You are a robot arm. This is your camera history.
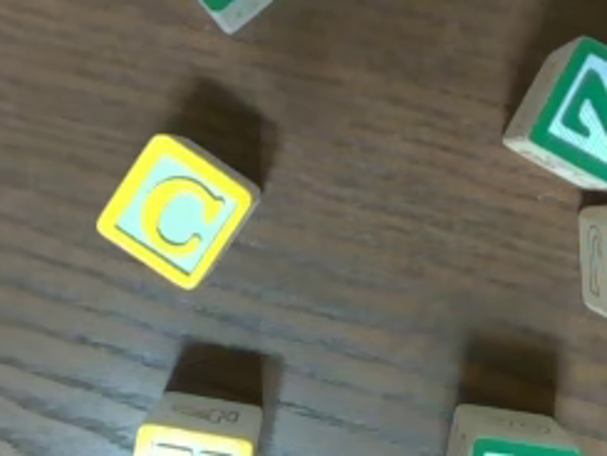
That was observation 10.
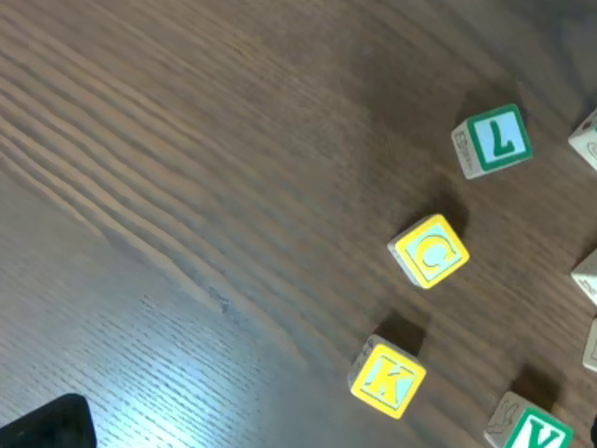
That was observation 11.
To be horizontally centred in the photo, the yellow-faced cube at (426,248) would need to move left.
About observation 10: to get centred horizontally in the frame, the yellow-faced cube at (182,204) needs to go right.
